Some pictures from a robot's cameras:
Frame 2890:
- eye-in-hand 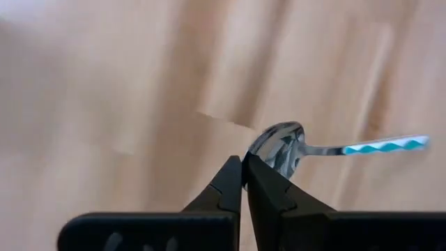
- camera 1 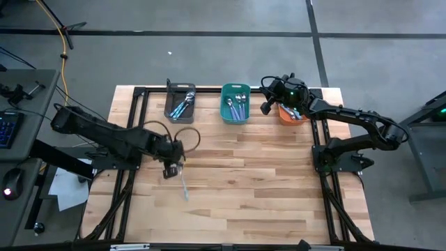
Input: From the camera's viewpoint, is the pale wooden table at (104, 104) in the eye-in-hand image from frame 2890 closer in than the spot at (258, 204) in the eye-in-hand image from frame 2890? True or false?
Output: False
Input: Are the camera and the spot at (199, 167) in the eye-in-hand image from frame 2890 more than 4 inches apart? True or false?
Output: True
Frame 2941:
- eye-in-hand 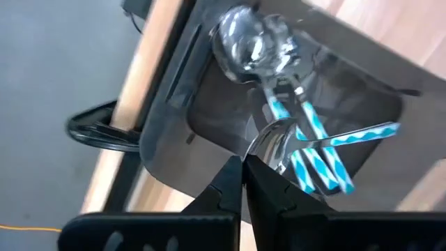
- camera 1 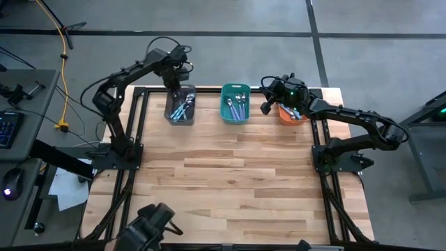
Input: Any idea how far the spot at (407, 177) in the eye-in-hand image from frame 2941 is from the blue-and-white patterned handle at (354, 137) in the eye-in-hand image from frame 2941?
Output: It comes to 3.7 inches.
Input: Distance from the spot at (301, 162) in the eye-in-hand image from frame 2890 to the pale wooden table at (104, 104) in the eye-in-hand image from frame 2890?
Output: I'd say 6.2 inches.
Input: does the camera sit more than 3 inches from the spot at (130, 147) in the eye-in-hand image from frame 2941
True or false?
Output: True
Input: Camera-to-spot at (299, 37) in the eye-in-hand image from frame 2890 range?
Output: That's 6.9 inches.
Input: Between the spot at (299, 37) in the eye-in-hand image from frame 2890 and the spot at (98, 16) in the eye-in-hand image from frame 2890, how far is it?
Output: Close to 6.0 inches.
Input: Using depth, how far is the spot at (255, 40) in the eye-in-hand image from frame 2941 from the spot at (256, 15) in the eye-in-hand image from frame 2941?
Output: Estimated: 0.8 inches.
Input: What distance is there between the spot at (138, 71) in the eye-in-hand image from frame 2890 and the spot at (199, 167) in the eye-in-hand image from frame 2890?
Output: I get 3.4 inches.
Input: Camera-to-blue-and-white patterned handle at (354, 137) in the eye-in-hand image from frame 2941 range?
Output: The blue-and-white patterned handle at (354, 137) in the eye-in-hand image from frame 2941 sits about 7.1 inches away.
